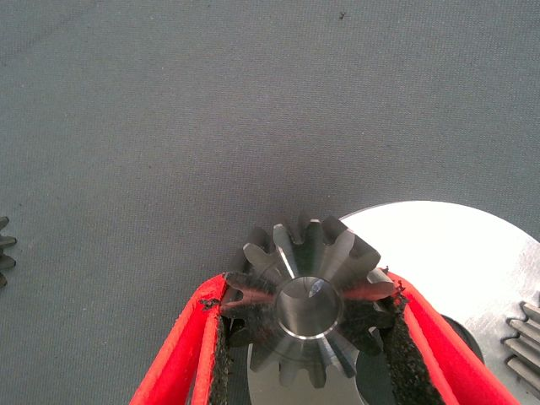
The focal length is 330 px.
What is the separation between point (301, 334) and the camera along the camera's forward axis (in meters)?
0.07

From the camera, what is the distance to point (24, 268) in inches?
5.71

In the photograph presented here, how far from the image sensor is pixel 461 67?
0.433ft

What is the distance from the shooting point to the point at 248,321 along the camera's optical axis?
76mm

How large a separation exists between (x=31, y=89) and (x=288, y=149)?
0.385ft

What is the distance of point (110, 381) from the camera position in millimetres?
145

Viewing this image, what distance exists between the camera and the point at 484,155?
5.20 inches

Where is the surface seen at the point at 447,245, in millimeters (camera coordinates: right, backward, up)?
(67, -126, -19)

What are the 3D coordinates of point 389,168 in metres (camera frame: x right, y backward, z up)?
(0.047, -0.134, 0.012)

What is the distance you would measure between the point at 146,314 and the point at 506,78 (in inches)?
7.18

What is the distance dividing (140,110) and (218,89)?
0.115 feet

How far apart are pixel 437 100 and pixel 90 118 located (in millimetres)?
148

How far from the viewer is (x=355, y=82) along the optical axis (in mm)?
134

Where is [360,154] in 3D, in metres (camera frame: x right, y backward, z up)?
(0.036, -0.135, 0.018)

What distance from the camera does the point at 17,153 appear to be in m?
0.14

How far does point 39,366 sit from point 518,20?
0.26m

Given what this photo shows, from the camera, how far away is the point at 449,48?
0.13 metres

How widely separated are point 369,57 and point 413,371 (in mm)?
116
